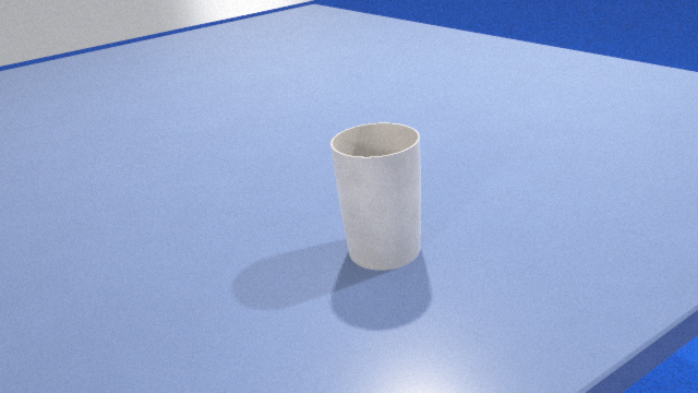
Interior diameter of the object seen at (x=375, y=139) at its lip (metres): 0.06
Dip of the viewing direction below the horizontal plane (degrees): 27
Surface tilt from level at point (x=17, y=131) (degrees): 0
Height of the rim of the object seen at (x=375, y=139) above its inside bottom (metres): 0.10
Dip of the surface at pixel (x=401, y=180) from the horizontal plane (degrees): 89
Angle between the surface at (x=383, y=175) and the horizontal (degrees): 89
